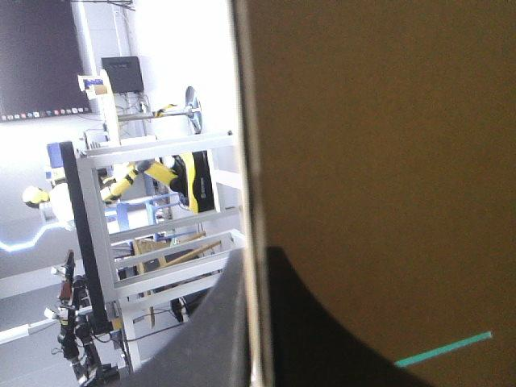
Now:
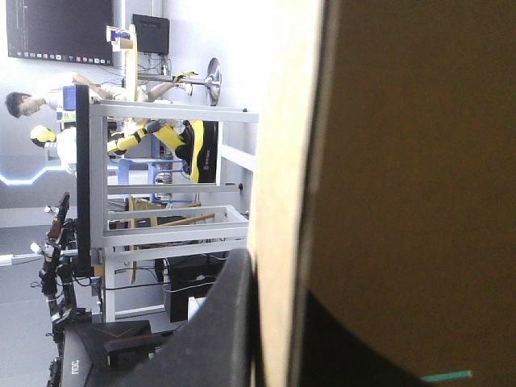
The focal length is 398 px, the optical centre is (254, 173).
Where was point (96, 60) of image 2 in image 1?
[74, 110]
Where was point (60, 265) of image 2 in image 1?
[77, 326]
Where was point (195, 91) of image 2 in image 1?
[177, 122]
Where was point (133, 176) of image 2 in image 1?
[132, 217]
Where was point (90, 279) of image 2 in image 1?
[110, 334]
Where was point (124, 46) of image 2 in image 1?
[99, 92]
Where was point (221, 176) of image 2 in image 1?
[220, 202]
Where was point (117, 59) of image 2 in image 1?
[94, 105]
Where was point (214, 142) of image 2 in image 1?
[206, 169]
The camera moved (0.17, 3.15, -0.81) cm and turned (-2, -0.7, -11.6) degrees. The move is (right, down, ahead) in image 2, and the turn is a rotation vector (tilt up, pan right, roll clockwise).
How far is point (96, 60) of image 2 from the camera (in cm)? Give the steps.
Same point in image 1: (74, 110)
Lens distortion: small
Without the rotation = (74, 110) rotated by (2, 0.7, 11.6) degrees = (96, 62)
Disparity in y = 62 - 60 = 2 px, too small to triangulate
Depth ≈ 517.5 cm
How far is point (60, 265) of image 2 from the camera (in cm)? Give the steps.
Same point in image 1: (77, 326)
Lens distortion: small
Without the rotation = (77, 326) rotated by (2, 0.7, 11.6) degrees = (59, 272)
Disparity in y = 272 - 265 = 7 px, too small to triangulate
Depth ≈ 199.0 cm
